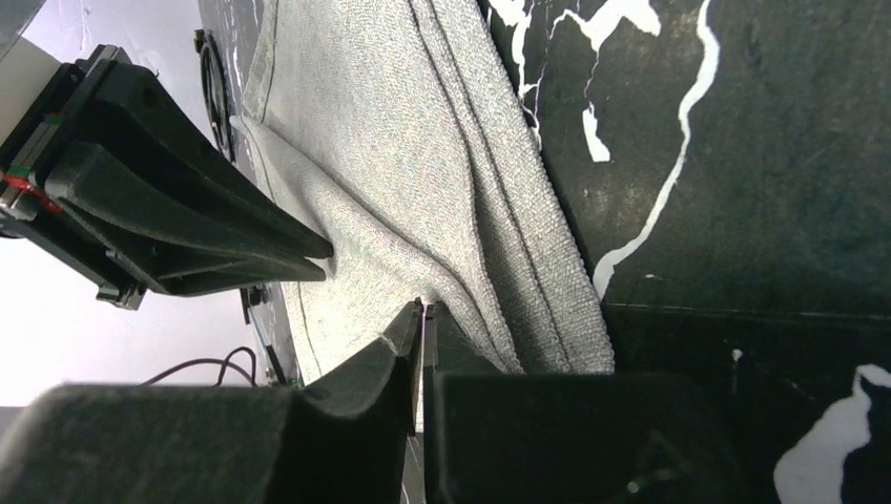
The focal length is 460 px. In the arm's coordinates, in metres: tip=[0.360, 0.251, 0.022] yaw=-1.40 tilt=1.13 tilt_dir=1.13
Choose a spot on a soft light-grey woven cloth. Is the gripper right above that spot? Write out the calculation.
Soft light-grey woven cloth: pixel (394, 151)
Where the gripper would land: (438, 306)
Gap right in the image ≈ -0.028 m
Gap up in the image ≈ 0.048 m
Image right, in the arm's axes = (cos(yaw), sin(yaw)) = (cos(-1.40), sin(-1.40)) = (0.170, -0.985)
Image up, in the arm's axes = (-sin(yaw), cos(yaw)) = (0.985, 0.170)
Move = gap right · image right + gap up · image up = -0.028 · (0.170, -0.985) + 0.048 · (0.985, 0.170) = (0.043, 0.036) m
Goal = tip + move = (0.360, 0.251) + (0.043, 0.036) = (0.403, 0.287) m
Length of the move = √(0.043² + 0.036²) = 0.056 m
Lined up (within 0.02 m)? 0.056 ≥ 0.02, so no
